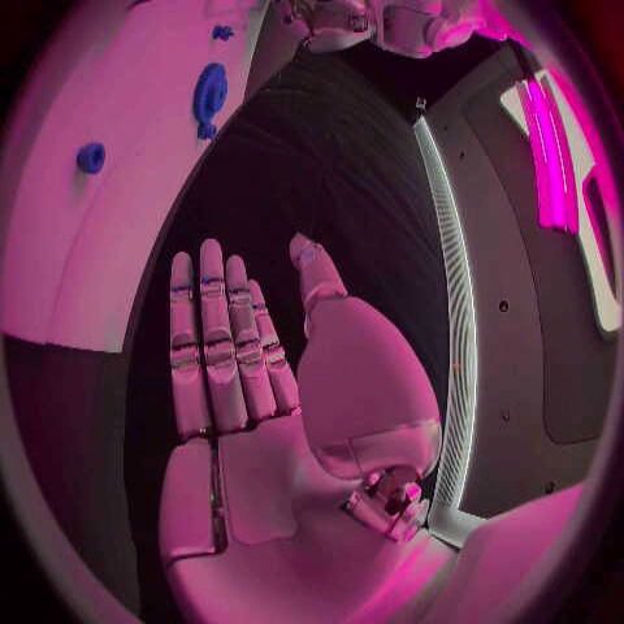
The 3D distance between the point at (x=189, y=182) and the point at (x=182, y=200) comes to 0.9 inches.
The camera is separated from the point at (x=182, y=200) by 7.1 inches.
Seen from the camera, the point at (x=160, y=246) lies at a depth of 6.3 inches.
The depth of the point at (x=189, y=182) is 7.0 inches.
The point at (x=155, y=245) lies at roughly 6.0 inches from the camera.
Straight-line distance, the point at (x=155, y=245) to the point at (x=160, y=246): 0.3 inches.
